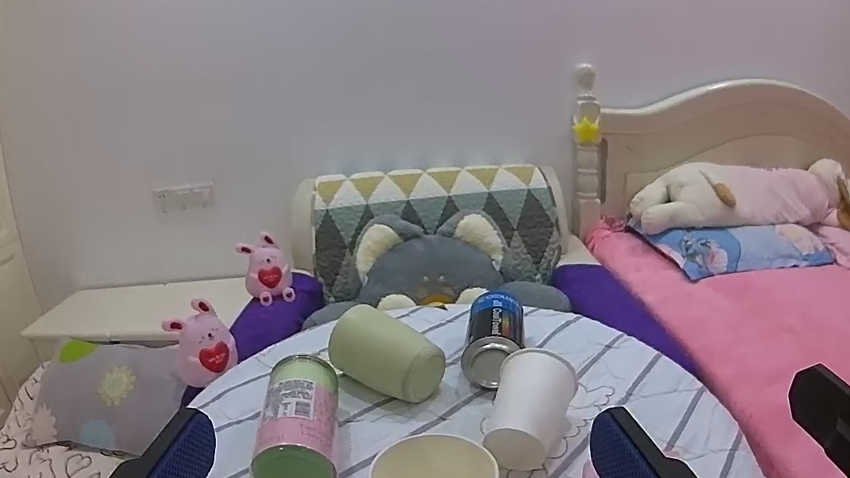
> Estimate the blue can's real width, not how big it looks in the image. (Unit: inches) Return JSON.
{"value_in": 2.2}
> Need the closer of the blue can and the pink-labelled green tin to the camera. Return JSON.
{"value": "pink-labelled green tin"}
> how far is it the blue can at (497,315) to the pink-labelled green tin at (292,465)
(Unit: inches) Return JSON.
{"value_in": 9.9}
